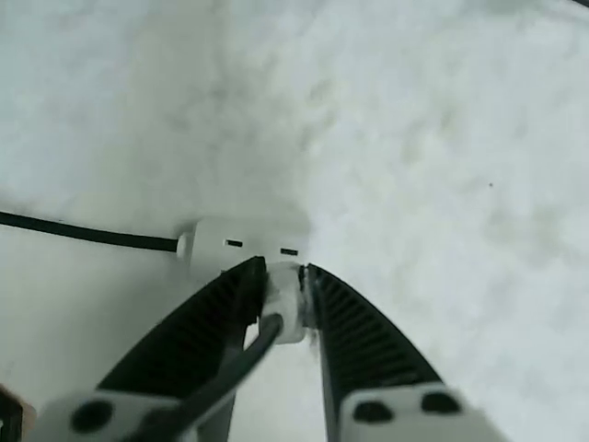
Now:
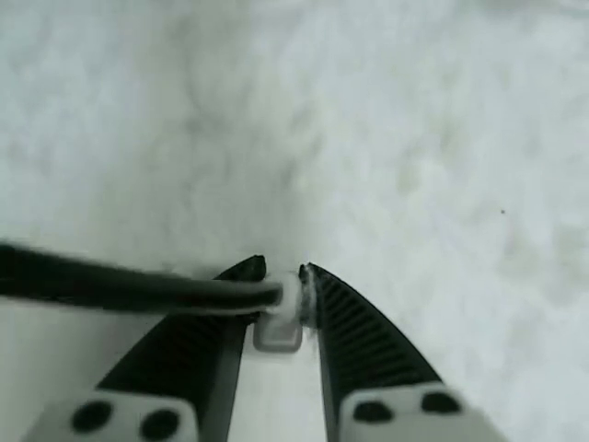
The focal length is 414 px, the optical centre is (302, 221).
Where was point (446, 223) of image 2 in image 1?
[442, 192]
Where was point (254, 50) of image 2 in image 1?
[279, 29]
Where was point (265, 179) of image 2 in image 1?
[282, 144]
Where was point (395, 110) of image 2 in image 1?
[402, 91]
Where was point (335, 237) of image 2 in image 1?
[343, 199]
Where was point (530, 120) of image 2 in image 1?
[519, 107]
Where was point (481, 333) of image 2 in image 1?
[467, 291]
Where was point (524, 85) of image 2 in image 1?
[515, 76]
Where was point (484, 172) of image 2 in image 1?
[477, 150]
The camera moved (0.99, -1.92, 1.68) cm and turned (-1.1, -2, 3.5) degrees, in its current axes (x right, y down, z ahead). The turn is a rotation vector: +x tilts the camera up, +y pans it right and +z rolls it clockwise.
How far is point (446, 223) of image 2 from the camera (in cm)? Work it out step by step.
Match in image 1: (442, 192)
Lens distortion: small
With the camera's turn undone = (442, 192) rotated by (1.1, 2, -3.5) degrees = (456, 175)
Disparity in y = 175 - 223 = -48 px
Pixels from centre = 175 - 221 = -46 px
Depth = (focal length · move down - pixels from centre · move ahead) / disparity = (414 · (-1.92) - (-46) · 1.68) / (-48) = (-794.88 - (-77.28)) / (-48) = -717.6 / (-48) = 15.0 cm
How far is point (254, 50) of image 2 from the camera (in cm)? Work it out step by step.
Match in image 1: (279, 29)
Lens distortion: small
With the camera's turn undone = (279, 29) rotated by (1.1, 2, -3.5) degrees = (281, 21)
Disparity in y = 21 - 50 = -29 px
Pixels from centre = 21 - 221 = -200 px
Depth = (focal length · move down - pixels from centre · move ahead) / disparity = (414 · (-1.92) - (-200) · 1.68) / (-29) = (-794.88 - (-336)) / (-29) = -458.88 / (-29) = 15.8 cm
